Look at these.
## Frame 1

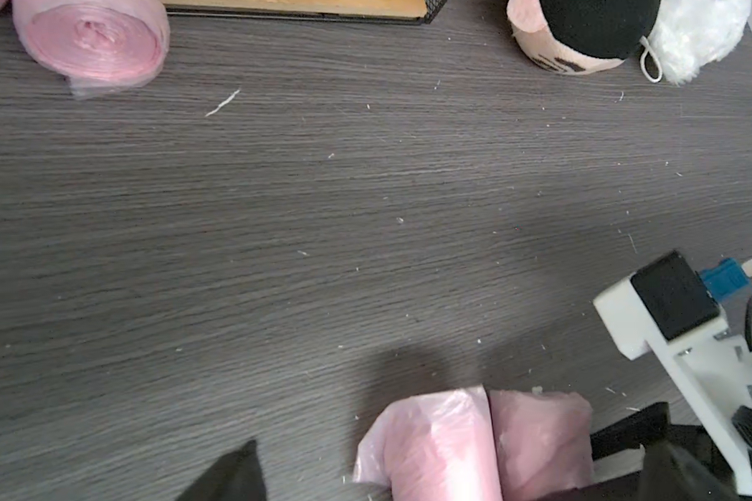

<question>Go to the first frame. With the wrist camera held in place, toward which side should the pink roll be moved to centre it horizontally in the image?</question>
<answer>Right</answer>
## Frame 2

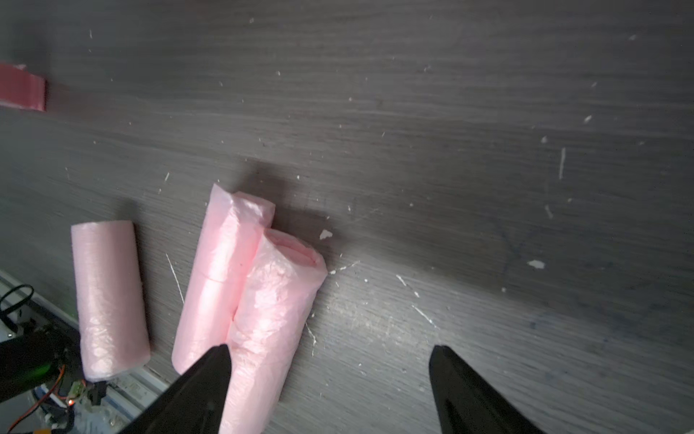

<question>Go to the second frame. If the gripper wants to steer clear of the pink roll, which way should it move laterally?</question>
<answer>Right</answer>
